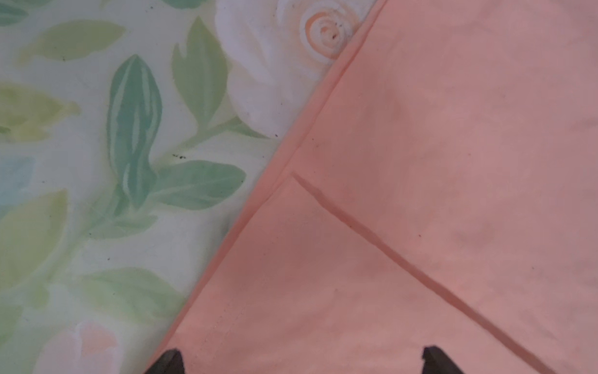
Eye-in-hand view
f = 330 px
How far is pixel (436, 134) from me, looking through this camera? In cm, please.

Maybe 17.9 cm.

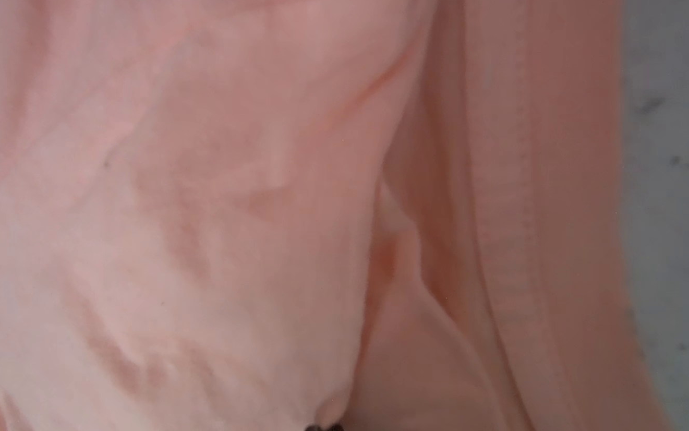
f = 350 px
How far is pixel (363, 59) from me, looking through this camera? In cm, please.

Maybe 6.7 cm.

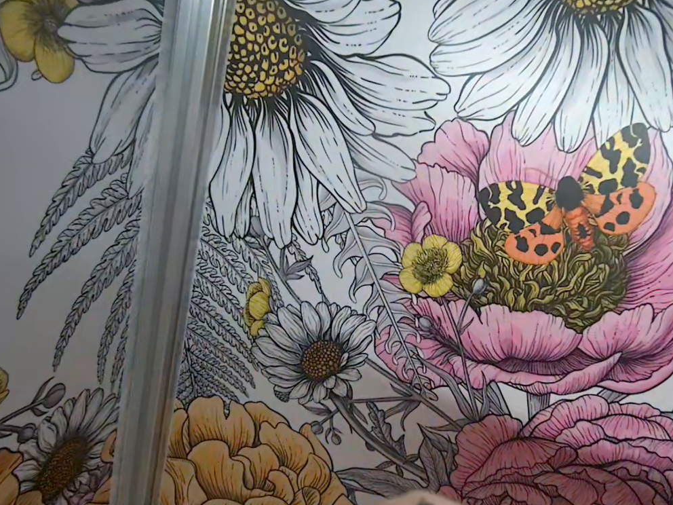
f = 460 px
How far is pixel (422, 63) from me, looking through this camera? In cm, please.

Maybe 41.0 cm.

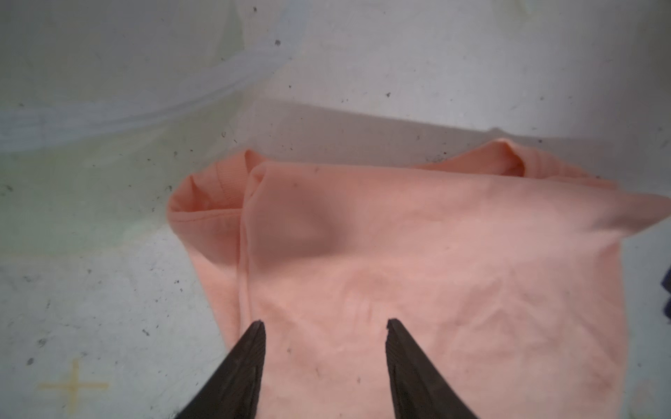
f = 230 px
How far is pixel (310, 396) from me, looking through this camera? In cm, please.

Maybe 14.2 cm.

